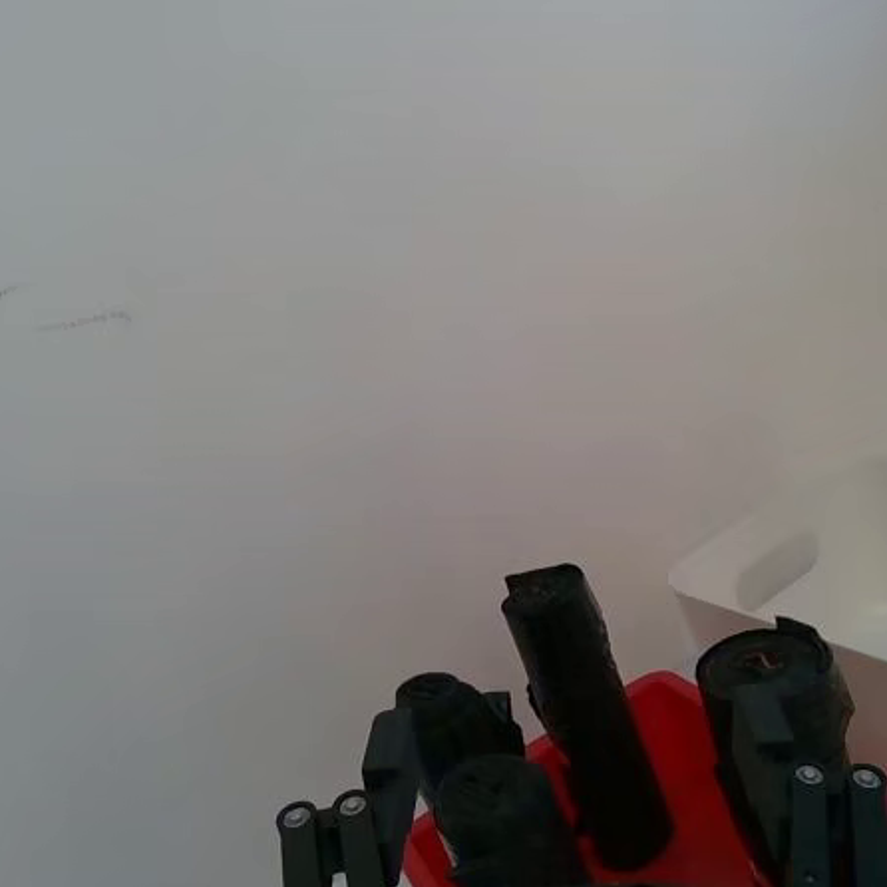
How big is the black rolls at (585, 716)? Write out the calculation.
True span ≈ 16.4 cm
Edges: (536, 569), (636, 866)
Apparent span = √((636 - 536)² + (866 - 569)²) = 313 px
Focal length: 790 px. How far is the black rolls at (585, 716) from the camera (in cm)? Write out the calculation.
Depth = focal length · true span / apparent span = 790 · 16.4 / 313 = 41.4 cm
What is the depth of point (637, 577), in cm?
55.1
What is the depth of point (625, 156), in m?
0.509
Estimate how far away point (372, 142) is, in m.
0.432
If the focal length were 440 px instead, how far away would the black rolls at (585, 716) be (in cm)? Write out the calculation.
Depth = focal length · true span / apparent span = 440 · 16.4 / 313 = 23.1 cm
